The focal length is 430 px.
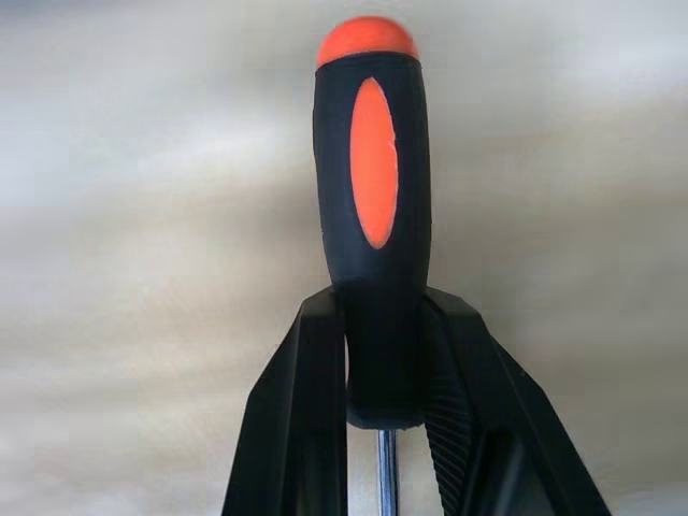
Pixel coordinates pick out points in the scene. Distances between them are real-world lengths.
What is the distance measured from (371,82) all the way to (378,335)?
49 millimetres

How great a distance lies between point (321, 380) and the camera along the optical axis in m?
0.066

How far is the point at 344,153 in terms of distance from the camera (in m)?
0.082

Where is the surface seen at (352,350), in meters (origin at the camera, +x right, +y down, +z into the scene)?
(0.002, 0.018, 0.088)

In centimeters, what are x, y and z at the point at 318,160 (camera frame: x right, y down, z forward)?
(-0.5, -2.0, 8.6)

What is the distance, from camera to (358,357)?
0.087 metres

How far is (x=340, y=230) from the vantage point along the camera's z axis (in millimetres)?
85

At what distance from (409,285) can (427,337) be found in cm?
1.1

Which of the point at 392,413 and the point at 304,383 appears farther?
the point at 392,413

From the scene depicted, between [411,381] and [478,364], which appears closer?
[478,364]

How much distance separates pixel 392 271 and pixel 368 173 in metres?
0.019

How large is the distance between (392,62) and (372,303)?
0.046m

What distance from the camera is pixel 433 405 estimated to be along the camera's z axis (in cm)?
7.8

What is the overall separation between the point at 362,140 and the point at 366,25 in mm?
23

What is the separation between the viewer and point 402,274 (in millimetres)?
84

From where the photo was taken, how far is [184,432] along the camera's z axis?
0.135 meters

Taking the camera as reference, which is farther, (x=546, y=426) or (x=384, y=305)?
(x=384, y=305)

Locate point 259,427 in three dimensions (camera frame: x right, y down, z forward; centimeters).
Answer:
(-1.2, 2.4, 6.2)

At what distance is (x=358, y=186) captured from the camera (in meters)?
0.082

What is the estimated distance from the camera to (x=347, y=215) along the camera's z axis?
3.27 inches

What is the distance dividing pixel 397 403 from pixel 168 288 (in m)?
0.084
